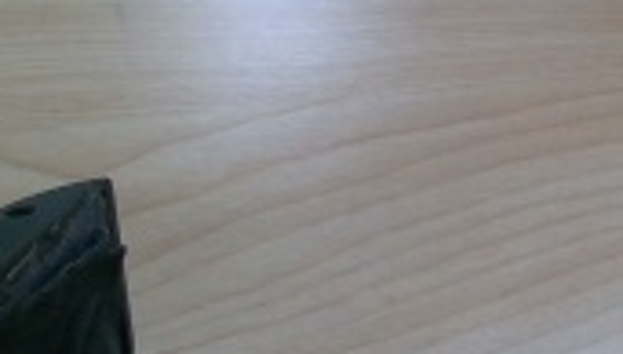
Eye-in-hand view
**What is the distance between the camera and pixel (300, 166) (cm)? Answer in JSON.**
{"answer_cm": 16.9}

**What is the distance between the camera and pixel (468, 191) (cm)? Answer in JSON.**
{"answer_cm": 16.9}

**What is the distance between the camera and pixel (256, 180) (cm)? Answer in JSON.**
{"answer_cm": 16.4}

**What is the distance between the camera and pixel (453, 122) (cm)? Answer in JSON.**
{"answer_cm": 18.4}

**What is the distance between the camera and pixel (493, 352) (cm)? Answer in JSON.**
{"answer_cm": 14.2}

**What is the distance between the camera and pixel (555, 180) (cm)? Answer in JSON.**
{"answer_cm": 17.5}

